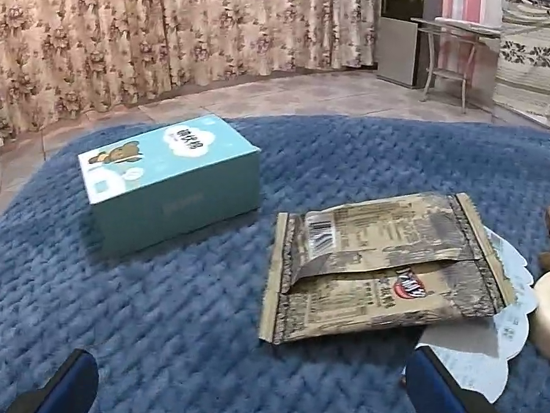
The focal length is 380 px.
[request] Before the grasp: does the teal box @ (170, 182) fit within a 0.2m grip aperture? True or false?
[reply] True
